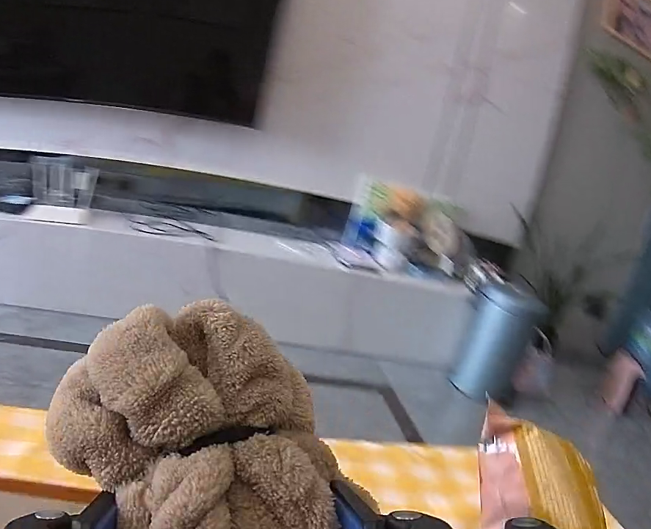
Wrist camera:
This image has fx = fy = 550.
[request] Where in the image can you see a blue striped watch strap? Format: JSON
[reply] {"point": null}
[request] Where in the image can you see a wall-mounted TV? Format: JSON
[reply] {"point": [106, 12]}
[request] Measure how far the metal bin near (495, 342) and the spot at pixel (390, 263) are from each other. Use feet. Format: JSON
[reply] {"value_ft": 1.4}
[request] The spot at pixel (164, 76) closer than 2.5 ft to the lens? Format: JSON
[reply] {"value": false}
